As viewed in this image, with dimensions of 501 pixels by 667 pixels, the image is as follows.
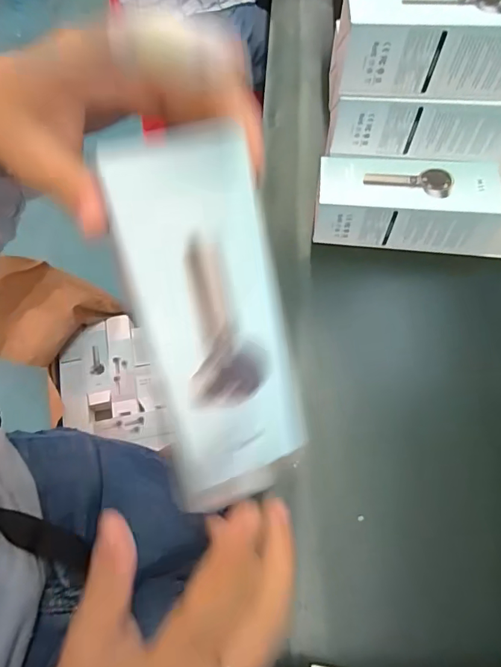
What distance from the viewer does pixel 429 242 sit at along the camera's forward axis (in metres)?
0.415

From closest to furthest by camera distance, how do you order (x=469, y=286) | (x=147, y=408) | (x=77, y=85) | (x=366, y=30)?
(x=77, y=85), (x=366, y=30), (x=469, y=286), (x=147, y=408)

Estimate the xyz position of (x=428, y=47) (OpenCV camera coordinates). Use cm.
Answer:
(13.3, -21.4, 31.1)

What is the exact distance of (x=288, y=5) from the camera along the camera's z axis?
63.6 centimetres

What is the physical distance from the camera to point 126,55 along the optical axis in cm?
14.3

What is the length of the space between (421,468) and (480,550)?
76 mm

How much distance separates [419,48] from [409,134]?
77 mm

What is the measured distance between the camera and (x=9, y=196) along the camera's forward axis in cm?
26.2

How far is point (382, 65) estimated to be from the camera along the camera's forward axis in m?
0.325

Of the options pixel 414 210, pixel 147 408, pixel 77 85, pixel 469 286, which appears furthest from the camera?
pixel 147 408

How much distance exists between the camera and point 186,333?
0.635 feet

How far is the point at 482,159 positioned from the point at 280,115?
246 millimetres

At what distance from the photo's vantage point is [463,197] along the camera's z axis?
37.8 centimetres

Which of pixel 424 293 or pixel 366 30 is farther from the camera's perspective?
pixel 424 293

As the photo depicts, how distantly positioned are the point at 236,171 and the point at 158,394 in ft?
0.347

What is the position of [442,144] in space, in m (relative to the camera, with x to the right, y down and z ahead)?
(0.174, -0.172, 0.384)

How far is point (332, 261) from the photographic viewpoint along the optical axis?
17.40 inches

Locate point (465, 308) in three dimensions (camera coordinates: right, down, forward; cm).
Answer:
(20.7, -2.6, 41.9)

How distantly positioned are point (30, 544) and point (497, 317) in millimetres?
451

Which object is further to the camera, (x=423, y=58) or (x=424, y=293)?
(x=424, y=293)

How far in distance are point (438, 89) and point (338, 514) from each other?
0.390 metres

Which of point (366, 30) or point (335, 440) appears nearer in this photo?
point (366, 30)

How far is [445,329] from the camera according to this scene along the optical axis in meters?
0.427
